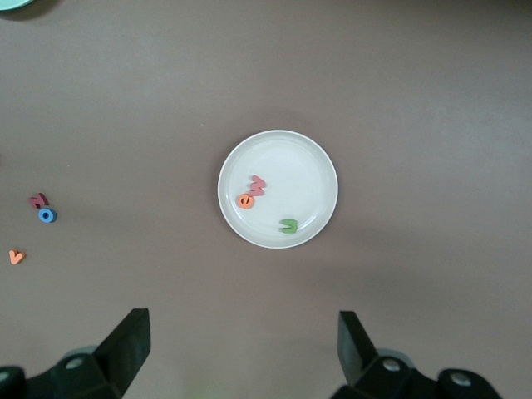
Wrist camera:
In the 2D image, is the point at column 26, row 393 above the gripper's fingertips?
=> No.
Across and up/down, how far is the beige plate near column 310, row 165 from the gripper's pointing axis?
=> 8.5 centimetres right and 7.5 centimetres up.
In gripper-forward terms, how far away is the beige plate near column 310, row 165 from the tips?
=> Roughly 38.3 centimetres.
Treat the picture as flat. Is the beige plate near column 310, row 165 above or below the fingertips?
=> Above.
